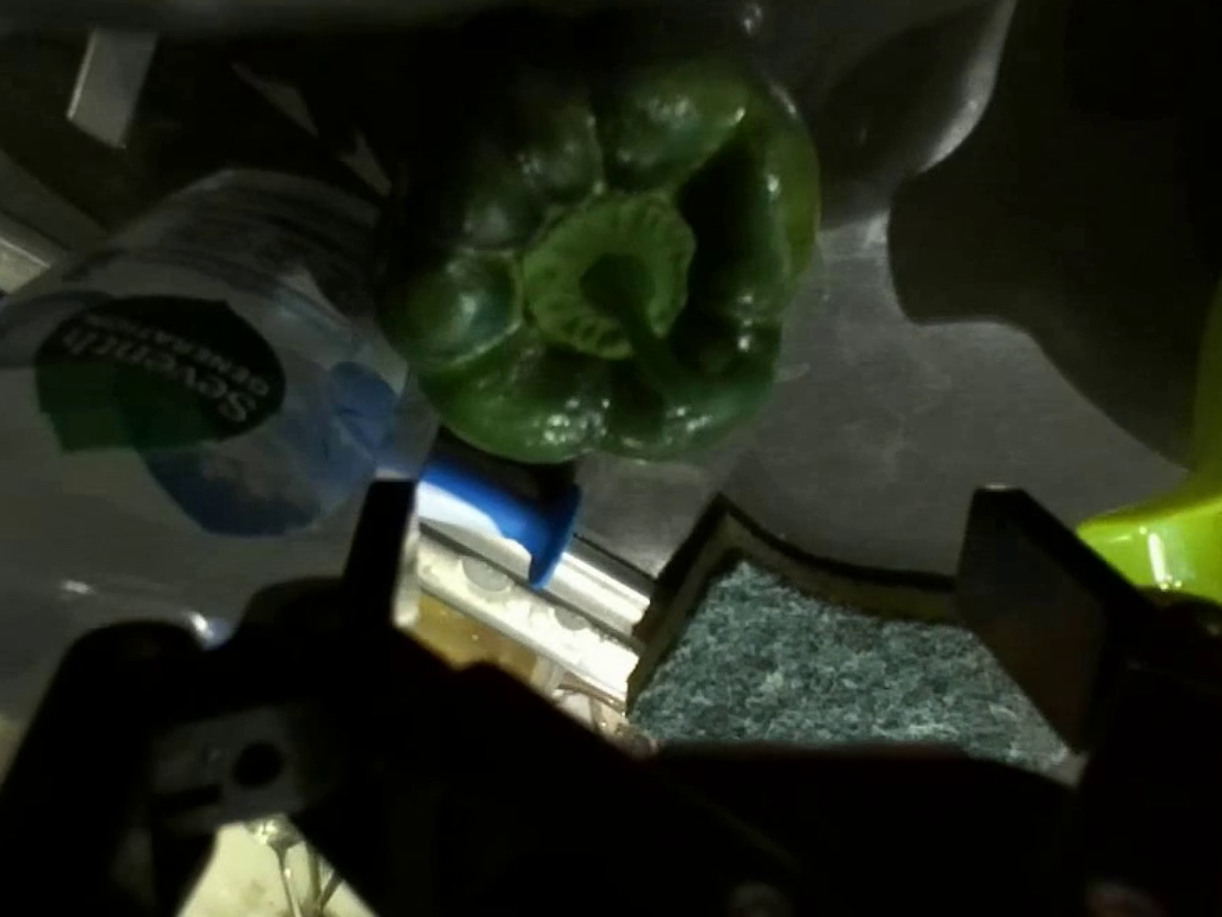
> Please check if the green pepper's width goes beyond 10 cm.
no
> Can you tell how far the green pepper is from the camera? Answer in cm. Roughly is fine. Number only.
17
